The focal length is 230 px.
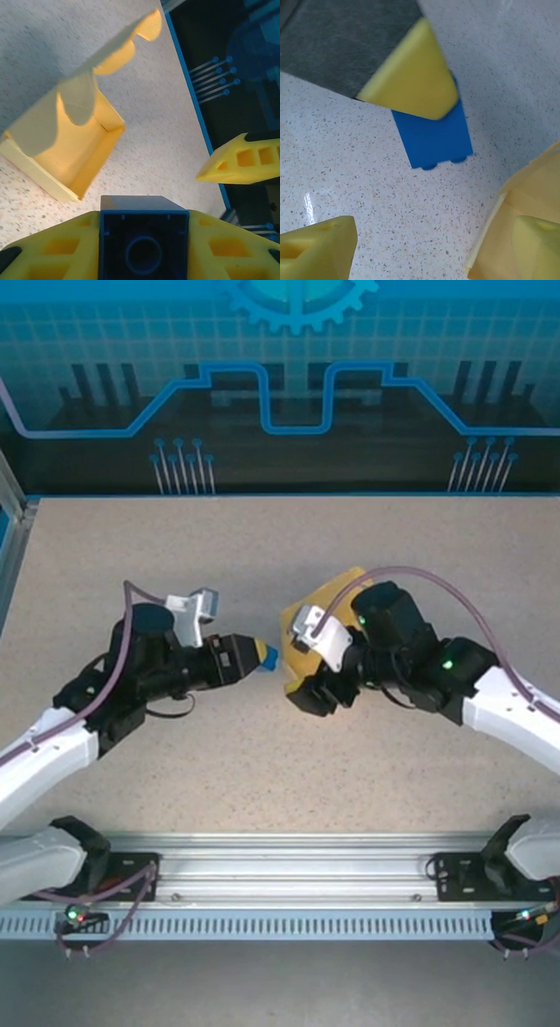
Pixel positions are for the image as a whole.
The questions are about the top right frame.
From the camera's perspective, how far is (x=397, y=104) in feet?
0.276

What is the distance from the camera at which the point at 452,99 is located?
94mm

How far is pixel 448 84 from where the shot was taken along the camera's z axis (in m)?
0.089

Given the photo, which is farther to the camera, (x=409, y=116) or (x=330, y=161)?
(x=330, y=161)

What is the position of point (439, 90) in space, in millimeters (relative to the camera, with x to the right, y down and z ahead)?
(8, -19, 89)

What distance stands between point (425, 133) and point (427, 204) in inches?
8.41

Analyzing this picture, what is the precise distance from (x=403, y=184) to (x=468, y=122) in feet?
0.454

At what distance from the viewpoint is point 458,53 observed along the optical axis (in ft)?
1.388

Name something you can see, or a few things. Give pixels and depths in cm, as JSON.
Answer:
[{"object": "blue cube", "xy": [432, 137], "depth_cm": 10.4}, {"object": "paper box", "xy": [558, 186], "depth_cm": 21.1}]

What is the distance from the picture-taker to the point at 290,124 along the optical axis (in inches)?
14.17

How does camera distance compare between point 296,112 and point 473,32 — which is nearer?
point 296,112

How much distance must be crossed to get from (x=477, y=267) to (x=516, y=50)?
37.7 centimetres

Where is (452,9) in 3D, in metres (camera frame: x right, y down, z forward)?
(0.069, -0.278, 0.483)

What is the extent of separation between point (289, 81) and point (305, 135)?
117 millimetres

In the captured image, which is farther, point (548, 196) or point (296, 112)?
point (296, 112)

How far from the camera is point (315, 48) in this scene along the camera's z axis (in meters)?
0.073

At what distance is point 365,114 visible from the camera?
365 millimetres

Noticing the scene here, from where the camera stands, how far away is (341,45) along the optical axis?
7.3 centimetres
